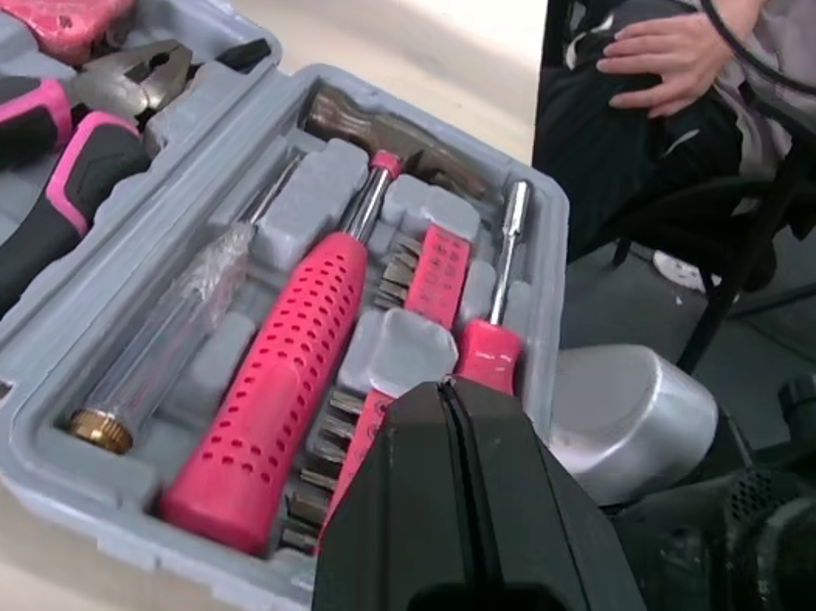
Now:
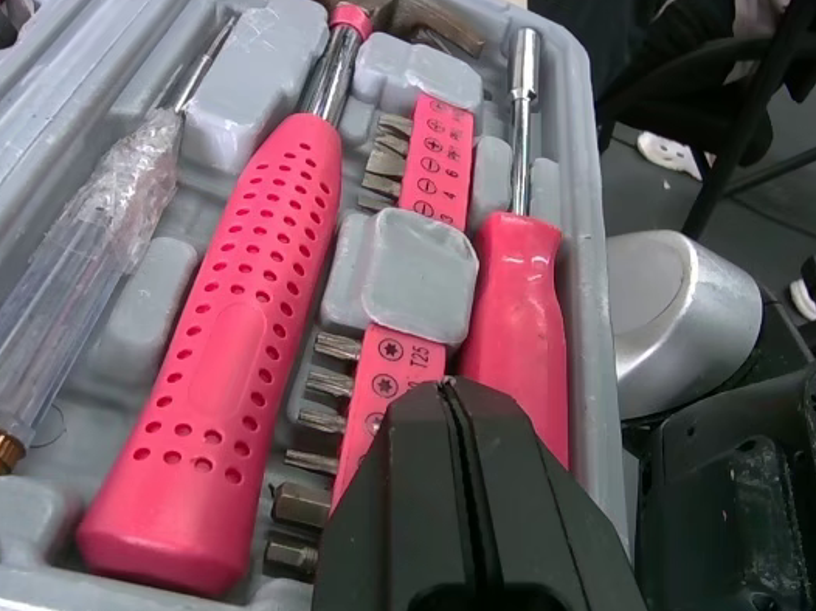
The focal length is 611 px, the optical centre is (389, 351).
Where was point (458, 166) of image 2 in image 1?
[452, 282]
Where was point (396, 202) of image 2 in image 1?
[402, 304]
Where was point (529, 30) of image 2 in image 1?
[522, 183]
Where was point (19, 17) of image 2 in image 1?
[151, 149]
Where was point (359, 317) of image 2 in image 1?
[364, 383]
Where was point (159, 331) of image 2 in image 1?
[224, 377]
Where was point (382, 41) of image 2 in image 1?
[407, 181]
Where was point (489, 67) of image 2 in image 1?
[491, 204]
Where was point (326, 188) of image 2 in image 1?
[352, 289]
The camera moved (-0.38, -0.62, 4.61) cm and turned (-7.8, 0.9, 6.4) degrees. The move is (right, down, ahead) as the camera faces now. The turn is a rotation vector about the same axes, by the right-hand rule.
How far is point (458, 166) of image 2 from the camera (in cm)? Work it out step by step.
In image 1: (452, 282)
Lens distortion: small
With the camera's turn undone = (452, 282) rotated by (7.8, -0.9, -6.4) degrees = (431, 190)
Parallax in x = 431 - 458 = -27 px
Pixels from centre = 431 - 389 = 42 px
Depth = (focal length * move right - pixels from centre * move ahead) / parallax = (611 * (-0.38) - 42 * 4.61) / (-27) = (-232.18 - 193.62) / (-27) = -425.8 / (-27) = 15.8 cm
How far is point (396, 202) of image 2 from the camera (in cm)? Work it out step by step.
In image 1: (402, 304)
Lens distortion: small
With the camera's turn undone = (402, 304) rotated by (7.8, -0.9, -6.4) degrees = (382, 218)
Parallax in y = 218 - 202 = 16 px
Pixels from centre = 218 - 351 = -133 px
Depth = (focal length * move down - pixels from centre * move ahead) / parallax = (611 * (-0.62) - (-133) * 4.61) / 16 = (-378.82 - (-613.13)) / 16 = 234.31 / 16 = 14.6 cm
